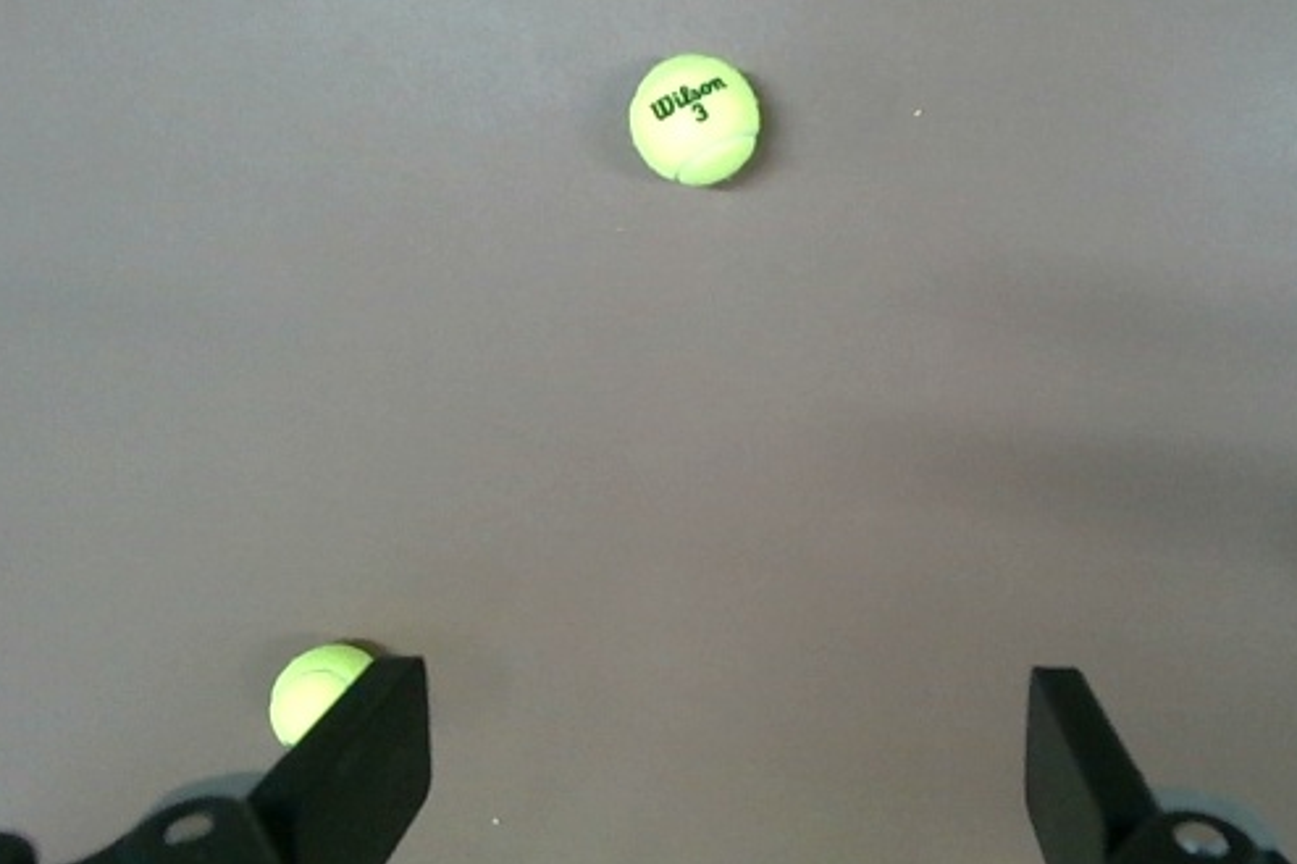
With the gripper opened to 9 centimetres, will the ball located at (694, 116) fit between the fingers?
Yep
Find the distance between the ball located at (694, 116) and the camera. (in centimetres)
It's 52.1 centimetres away.
